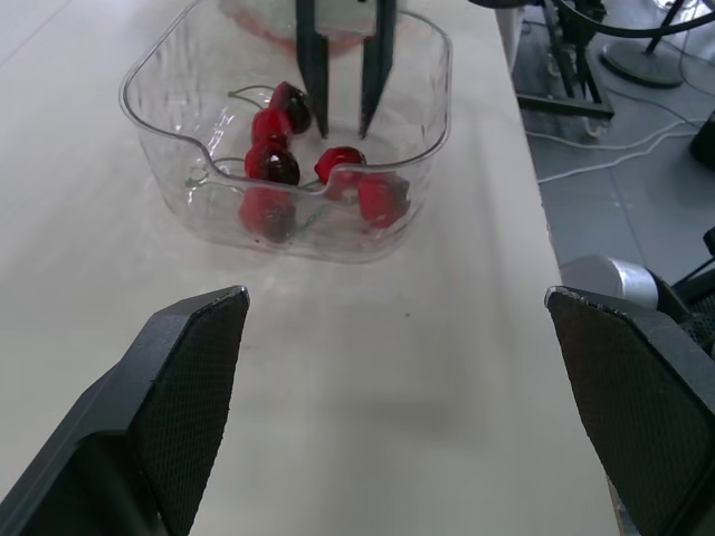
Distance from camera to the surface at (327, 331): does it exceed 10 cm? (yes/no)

Yes.

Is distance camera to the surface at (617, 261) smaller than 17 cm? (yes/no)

No.

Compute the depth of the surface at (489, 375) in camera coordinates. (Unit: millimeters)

206 mm.

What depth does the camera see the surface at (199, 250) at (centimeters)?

23.5 cm.

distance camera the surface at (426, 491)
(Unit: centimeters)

17.3 cm.

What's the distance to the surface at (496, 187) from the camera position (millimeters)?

291 mm.

